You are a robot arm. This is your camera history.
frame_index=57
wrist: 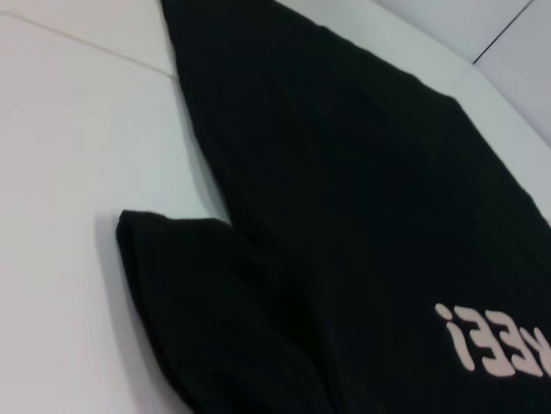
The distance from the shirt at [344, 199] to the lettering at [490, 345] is 145 millimetres.
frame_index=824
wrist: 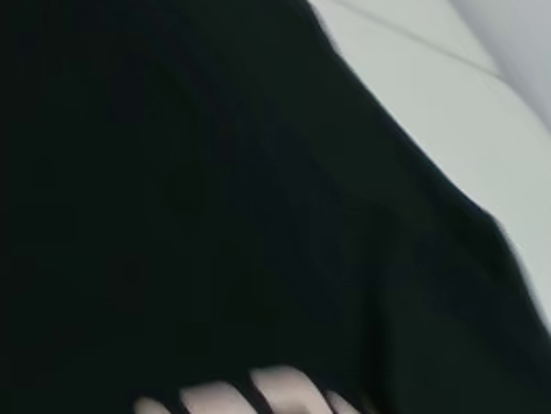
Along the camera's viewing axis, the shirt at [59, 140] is 401 millimetres out.
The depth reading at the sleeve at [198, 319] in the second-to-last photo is 236 millimetres.
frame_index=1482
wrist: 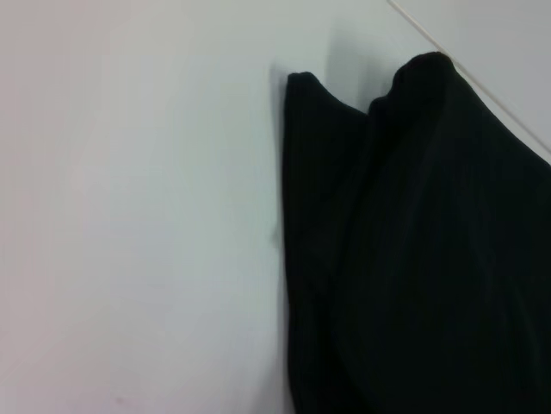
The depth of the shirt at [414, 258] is 261 millimetres.
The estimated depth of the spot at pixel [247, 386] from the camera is 185 millimetres.
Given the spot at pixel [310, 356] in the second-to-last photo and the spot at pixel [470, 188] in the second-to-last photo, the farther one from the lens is the spot at pixel [470, 188] in the second-to-last photo.
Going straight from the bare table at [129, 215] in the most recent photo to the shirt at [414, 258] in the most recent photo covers 148 millimetres.
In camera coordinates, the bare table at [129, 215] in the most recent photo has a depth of 175 millimetres.
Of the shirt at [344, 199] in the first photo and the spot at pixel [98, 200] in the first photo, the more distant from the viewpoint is the shirt at [344, 199] in the first photo.
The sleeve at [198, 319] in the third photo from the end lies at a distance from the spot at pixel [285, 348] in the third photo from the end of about 48 millimetres.
